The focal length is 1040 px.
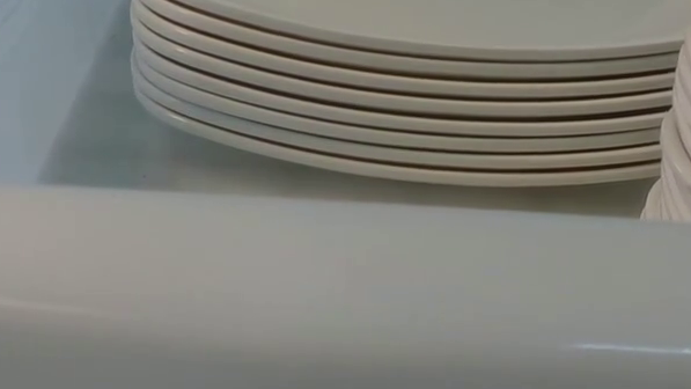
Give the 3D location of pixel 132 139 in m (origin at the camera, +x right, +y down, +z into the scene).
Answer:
(-0.083, -0.022, 0.413)

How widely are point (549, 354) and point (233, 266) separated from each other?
43mm

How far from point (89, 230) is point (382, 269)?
41mm

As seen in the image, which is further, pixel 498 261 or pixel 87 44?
pixel 87 44

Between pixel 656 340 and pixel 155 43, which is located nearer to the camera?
pixel 656 340

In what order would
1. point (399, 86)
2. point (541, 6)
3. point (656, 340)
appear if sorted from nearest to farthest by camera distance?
point (656, 340), point (399, 86), point (541, 6)

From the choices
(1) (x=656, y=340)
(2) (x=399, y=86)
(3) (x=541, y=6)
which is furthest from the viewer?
(3) (x=541, y=6)

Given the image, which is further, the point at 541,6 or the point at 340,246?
the point at 541,6

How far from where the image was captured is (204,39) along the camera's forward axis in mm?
361

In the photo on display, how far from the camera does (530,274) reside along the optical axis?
0.446 ft

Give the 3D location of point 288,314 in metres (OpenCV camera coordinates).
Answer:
(-0.007, 0.015, 0.133)

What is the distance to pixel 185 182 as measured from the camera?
0.392m

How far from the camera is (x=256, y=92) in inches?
14.30

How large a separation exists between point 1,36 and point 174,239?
23.5 cm

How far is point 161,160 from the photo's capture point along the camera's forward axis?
40.3 centimetres

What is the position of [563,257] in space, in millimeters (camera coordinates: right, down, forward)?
(29, 8, 139)

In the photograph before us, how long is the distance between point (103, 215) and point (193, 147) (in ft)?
0.861

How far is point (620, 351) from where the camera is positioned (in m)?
0.127

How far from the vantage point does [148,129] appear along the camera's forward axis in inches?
16.48

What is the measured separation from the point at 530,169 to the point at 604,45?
0.050 m

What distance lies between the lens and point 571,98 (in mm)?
351

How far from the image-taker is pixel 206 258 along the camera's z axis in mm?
142

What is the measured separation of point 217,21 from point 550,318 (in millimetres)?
248
